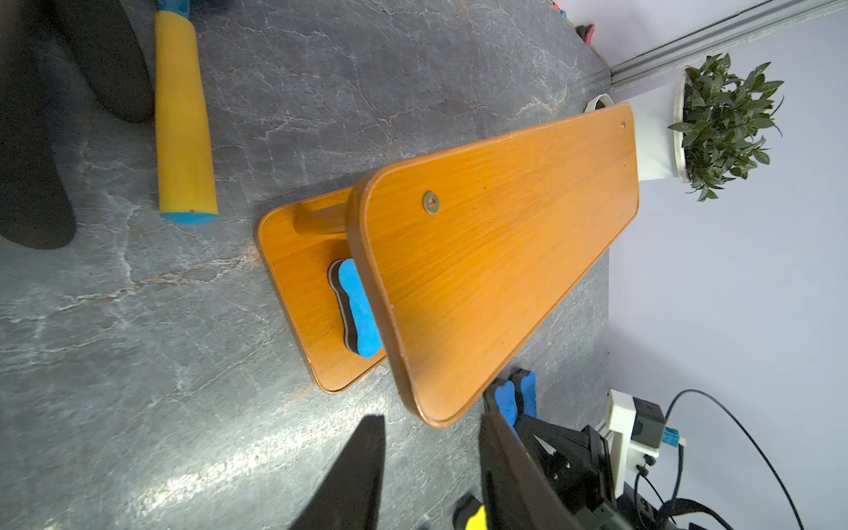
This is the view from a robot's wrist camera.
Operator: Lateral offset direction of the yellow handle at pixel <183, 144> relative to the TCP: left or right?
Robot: left
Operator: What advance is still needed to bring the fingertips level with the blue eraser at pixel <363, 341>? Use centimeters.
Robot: about 10.8 cm
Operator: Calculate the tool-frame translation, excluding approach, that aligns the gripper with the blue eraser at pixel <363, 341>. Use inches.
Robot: 1.8 in to the left, 2.3 in down
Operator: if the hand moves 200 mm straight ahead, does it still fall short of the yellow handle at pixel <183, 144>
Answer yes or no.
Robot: no
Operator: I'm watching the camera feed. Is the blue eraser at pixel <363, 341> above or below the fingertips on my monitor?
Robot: above
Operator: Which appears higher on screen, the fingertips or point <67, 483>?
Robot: the fingertips
